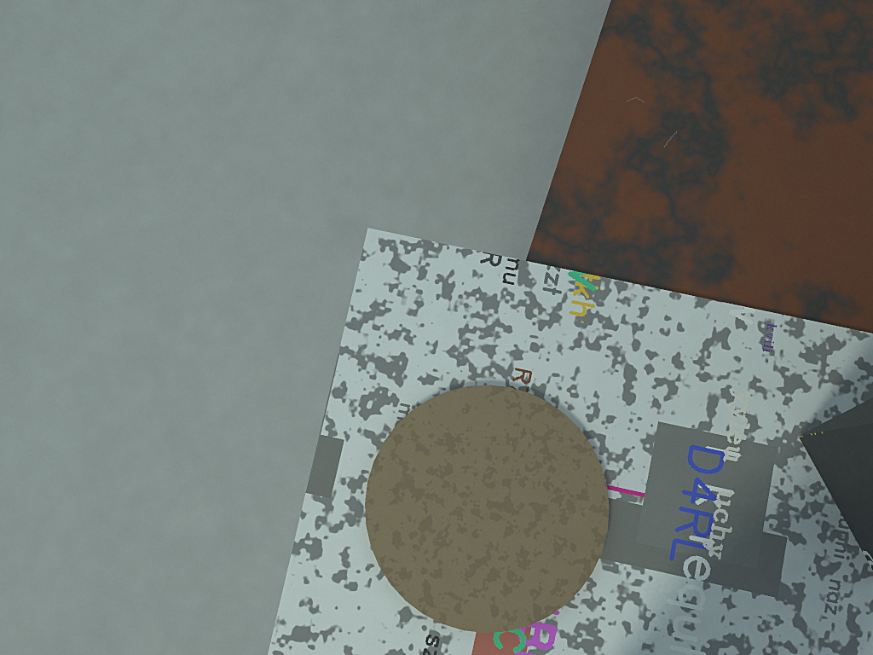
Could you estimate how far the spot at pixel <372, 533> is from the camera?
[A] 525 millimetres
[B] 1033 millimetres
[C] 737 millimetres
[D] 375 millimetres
[D]
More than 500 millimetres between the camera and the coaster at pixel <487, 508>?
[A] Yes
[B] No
[B]
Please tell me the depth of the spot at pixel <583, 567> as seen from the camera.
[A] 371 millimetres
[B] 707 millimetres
[A]
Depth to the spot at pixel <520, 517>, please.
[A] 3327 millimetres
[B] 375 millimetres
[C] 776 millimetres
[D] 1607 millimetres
[B]
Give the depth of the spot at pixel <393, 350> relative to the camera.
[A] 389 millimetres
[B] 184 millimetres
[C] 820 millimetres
[A]
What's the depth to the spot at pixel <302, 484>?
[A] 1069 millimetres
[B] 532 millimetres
[A]
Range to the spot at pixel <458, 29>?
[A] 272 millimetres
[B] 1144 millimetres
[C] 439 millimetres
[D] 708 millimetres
[B]
